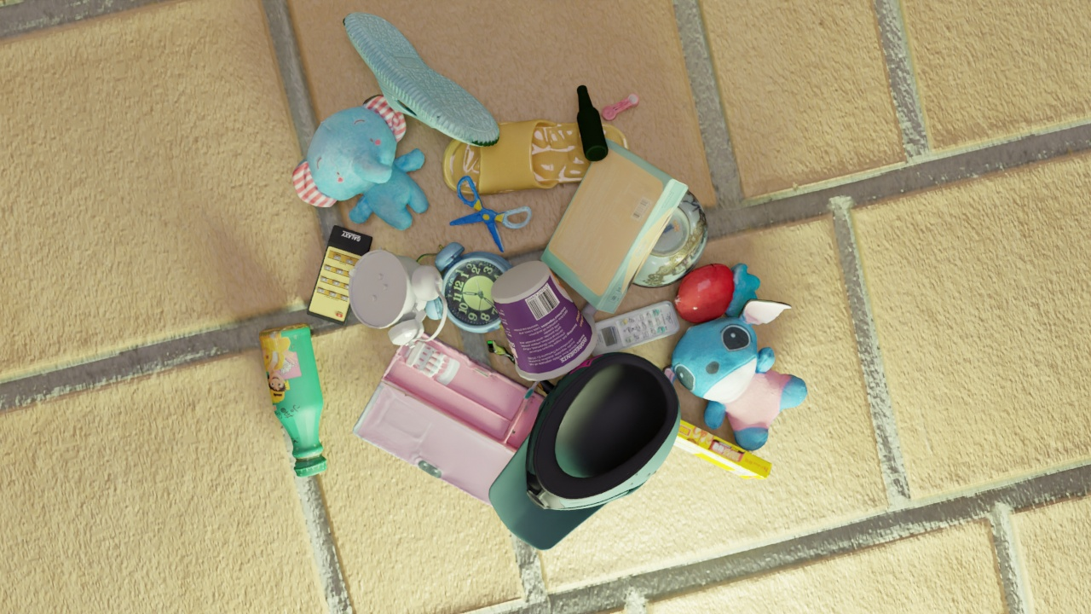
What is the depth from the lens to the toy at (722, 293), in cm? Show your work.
Edges: (674, 299), (760, 283)
Real span across the view ≈ 12.4 cm
Span in the image = √((760 - 674)² + (299 - 283)²) = 87 px
Focal length ≈ 780 px
Depth = focal length · real span / span in the image = 780 · 12.4 / 87 = 111.2 cm
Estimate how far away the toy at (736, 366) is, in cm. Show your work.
Edges: (750, 300), (749, 451)
Real span across the view ≈ 21.2 cm
Span in the image = √((750 - 749)² + (451 - 300)²) = 151 px
Depth = focal length · real span / span in the image = 780 · 21.2 / 151 = 109.5 cm
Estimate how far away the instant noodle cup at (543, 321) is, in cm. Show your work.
Edges: (526, 262), (564, 374)
Real span across the view ≈ 15.8 cm
Span in the image = √((564 - 526)² + (374 - 262)²) = 118 px
Depth = focal length · real span / span in the image = 780 · 15.8 / 118 = 104.4 cm
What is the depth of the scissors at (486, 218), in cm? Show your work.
Edges: (456, 186), (528, 223)
Real span across the view ≈ 11.4 cm
Span in the image = √((528 - 456)² + (223 - 186)²) = 81 px
Depth = focal length · real span / span in the image = 780 · 11.4 / 81 = 109.8 cm
